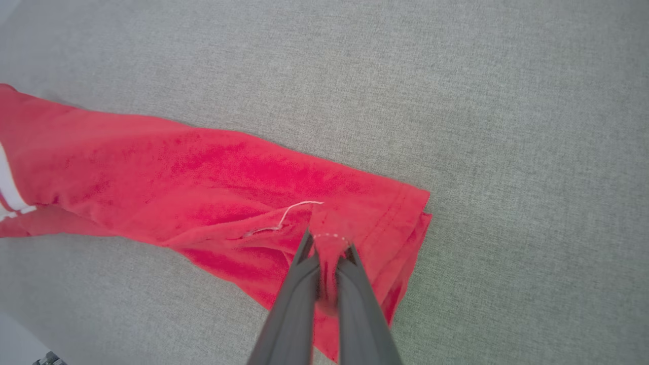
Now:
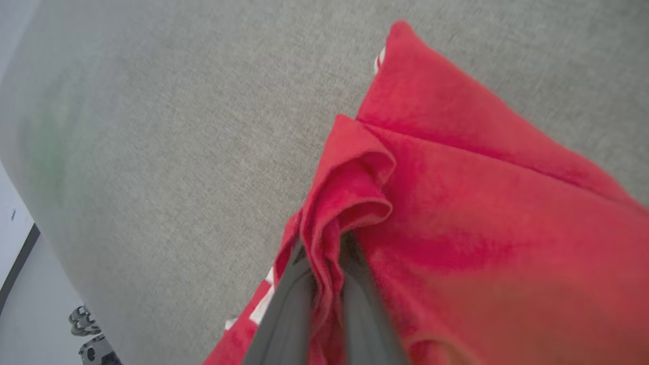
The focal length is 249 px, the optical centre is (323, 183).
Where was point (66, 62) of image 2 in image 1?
out of view
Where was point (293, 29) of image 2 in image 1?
[119, 88]
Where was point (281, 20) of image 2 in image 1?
[113, 85]
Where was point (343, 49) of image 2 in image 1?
[143, 91]
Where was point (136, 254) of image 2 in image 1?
[47, 246]
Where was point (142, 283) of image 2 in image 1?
[53, 262]
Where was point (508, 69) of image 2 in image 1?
[212, 80]
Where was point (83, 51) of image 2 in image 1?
out of view
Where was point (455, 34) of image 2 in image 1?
[191, 71]
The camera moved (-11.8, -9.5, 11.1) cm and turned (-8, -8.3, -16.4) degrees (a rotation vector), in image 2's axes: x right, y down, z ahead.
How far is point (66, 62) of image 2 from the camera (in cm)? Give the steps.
Same point in image 1: out of view, so can't triangulate
Depth ≈ 22.2 cm
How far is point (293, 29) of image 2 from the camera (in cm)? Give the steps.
Same point in image 1: (119, 88)
Lens distortion: too large to triangulate
Depth ≈ 14.5 cm
